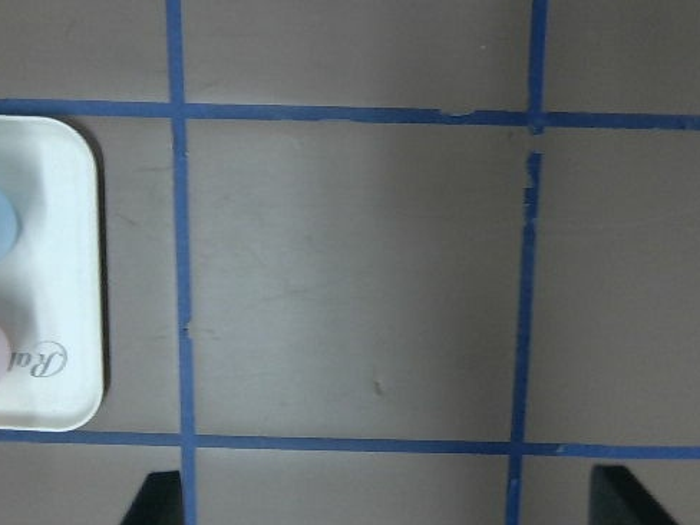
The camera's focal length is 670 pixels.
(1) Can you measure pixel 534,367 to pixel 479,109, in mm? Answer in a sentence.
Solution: That's roughly 189 mm.
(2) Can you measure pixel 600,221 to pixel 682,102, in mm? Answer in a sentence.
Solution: That's roughly 94 mm.
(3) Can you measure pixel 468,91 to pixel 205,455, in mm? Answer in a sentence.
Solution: That's roughly 323 mm.
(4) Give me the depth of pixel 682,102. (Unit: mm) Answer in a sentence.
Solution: It's 449 mm away.
